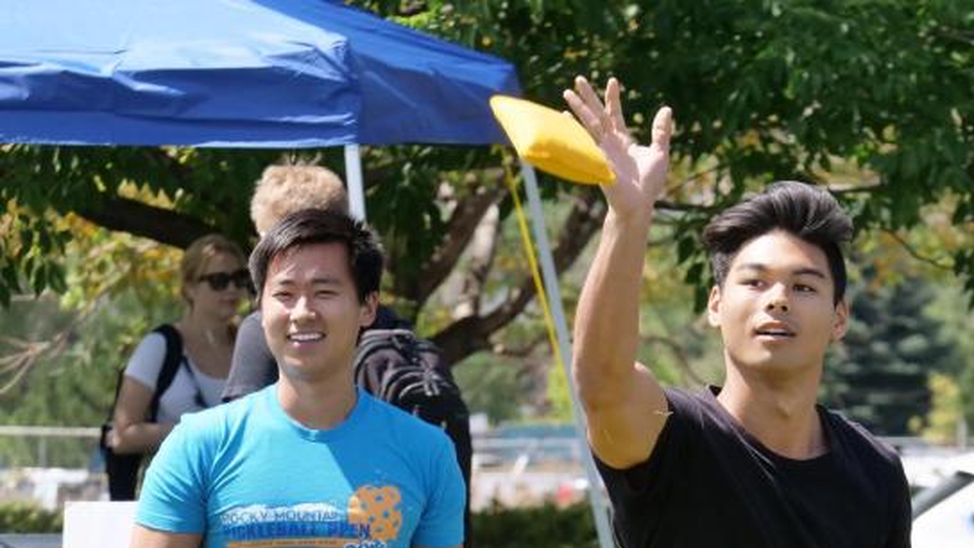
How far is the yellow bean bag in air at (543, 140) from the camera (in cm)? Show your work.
Edges: (490, 98), (613, 179)
Physical span ≈ 19.7 cm
Apparent span = sqrt((613 - 490)^2 + (179 - 98)^2) = 147 px
Focal length ≈ 4900 px
Distance = focal length * physical span / apparent span = 4900 * 19.7 / 147 = 656.7 cm
